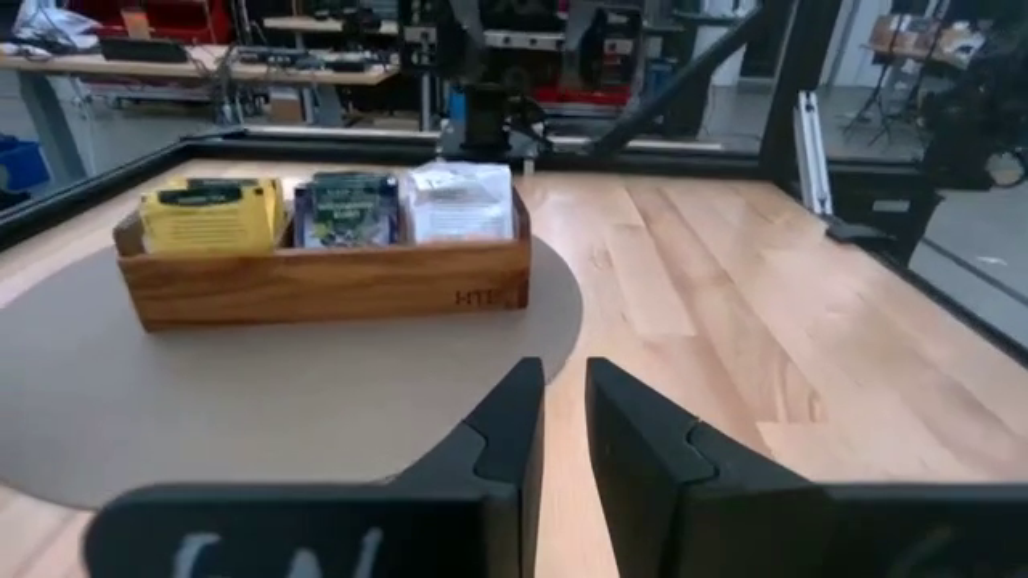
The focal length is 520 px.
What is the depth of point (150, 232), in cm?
29.7
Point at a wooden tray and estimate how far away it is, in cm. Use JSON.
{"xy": [294, 286], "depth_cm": 32.2}
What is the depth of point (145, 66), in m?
1.721
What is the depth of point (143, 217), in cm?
29.3
